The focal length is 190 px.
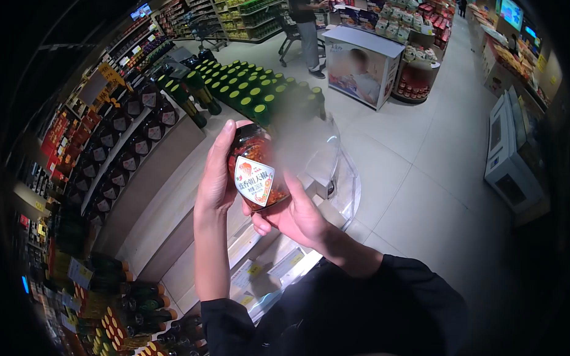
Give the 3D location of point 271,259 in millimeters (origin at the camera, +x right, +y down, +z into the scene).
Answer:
(-61, 345, 750)

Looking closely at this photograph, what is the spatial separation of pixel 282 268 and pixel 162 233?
479 millimetres

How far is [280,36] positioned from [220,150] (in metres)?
4.396

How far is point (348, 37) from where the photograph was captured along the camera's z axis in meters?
1.465

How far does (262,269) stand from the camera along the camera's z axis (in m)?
0.738

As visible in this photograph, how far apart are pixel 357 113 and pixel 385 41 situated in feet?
3.313

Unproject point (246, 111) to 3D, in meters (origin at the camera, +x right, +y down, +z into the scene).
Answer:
(-0.145, -0.246, 0.664)

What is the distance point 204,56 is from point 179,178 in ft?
3.150

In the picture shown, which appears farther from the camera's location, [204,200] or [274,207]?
[274,207]

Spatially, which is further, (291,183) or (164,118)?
(164,118)

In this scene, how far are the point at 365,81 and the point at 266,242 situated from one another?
1.934m

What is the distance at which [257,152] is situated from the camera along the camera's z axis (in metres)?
0.219

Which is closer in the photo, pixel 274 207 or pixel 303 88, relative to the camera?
pixel 274 207

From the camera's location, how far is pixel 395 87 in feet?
6.492

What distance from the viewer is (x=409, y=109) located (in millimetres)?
2095

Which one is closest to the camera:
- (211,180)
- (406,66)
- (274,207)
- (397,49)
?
(211,180)

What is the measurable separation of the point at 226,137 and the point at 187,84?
2.289ft

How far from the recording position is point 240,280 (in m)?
0.689

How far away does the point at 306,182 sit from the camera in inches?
27.33

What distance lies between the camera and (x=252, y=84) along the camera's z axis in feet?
2.331

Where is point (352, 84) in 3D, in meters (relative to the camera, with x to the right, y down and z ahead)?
(0.810, -1.118, 1.969)

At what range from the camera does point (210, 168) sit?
0.709 ft

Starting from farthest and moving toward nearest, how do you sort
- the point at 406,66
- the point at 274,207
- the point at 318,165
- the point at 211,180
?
1. the point at 406,66
2. the point at 318,165
3. the point at 274,207
4. the point at 211,180
